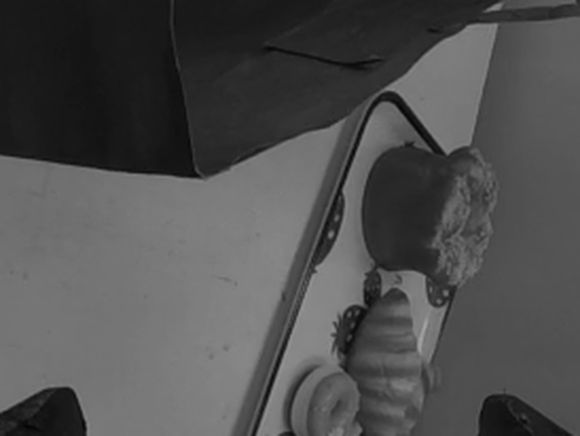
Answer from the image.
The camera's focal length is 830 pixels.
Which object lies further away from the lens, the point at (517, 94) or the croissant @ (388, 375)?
the point at (517, 94)
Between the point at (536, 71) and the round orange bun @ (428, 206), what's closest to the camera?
the round orange bun @ (428, 206)
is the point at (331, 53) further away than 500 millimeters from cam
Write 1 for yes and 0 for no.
0
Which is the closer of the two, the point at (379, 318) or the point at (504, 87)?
the point at (379, 318)
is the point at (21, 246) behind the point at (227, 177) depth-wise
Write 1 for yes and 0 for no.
0
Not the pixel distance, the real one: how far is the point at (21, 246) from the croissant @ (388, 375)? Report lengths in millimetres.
roughly 374 millimeters
